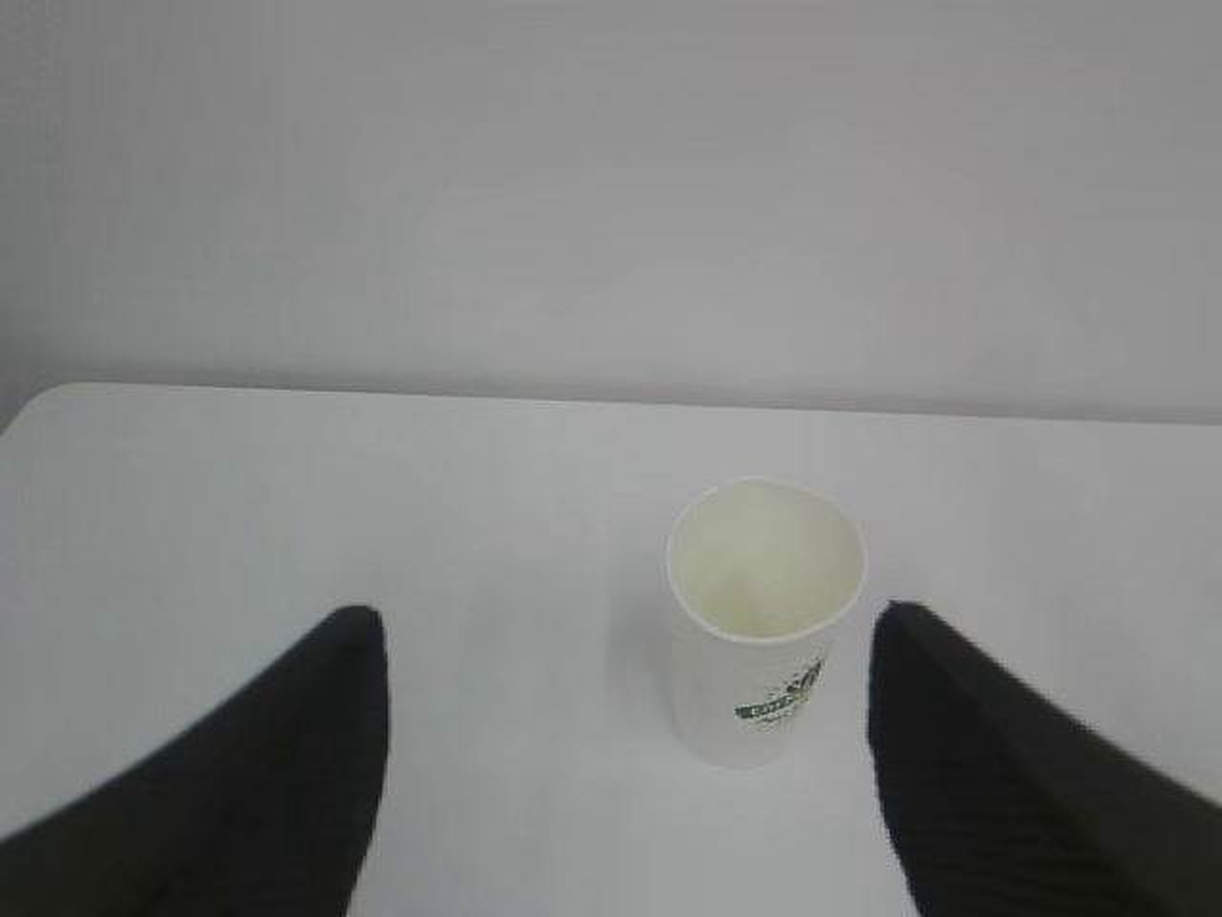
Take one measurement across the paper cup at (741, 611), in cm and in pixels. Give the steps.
Actual size ≈ 12.5 cm
Endpoints: (682, 735), (800, 490)
Size in the image = √((800 − 682)² + (735 − 490)²) = 272 px
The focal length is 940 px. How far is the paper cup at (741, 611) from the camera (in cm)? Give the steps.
Distance from the camera = focal length × actual size / size in the image = 940 × 12.5 / 272 = 43.2 cm
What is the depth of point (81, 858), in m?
0.07
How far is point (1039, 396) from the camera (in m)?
0.65
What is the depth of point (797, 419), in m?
0.63
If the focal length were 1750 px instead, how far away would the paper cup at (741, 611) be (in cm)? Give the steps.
Distance from the camera = focal length × actual size / size in the image = 1750 × 12.5 / 272 = 80.4 cm
